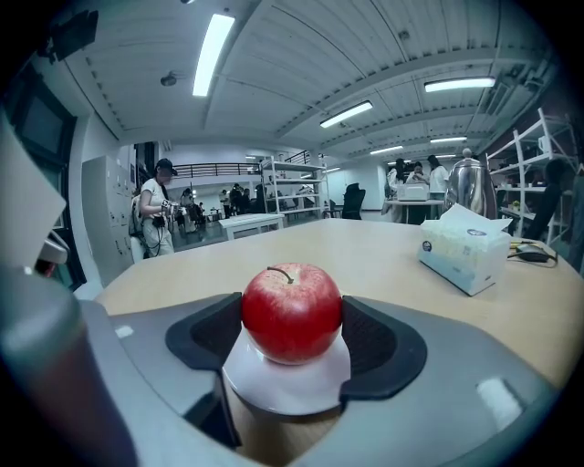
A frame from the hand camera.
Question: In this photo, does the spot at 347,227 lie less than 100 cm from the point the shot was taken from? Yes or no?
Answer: yes

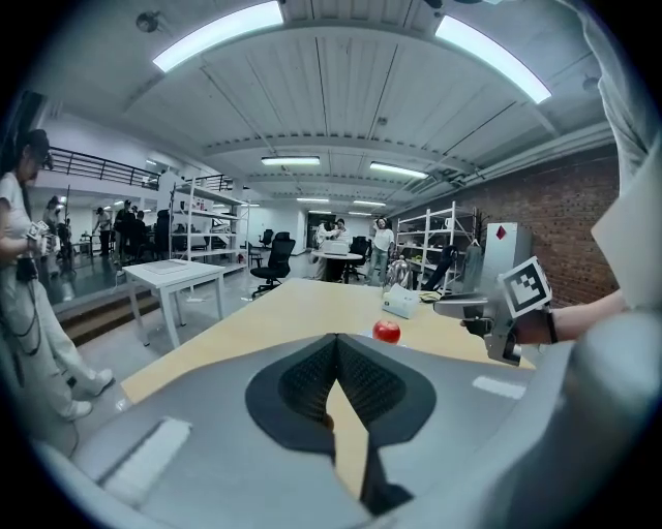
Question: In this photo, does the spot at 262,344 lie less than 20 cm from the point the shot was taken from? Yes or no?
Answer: no

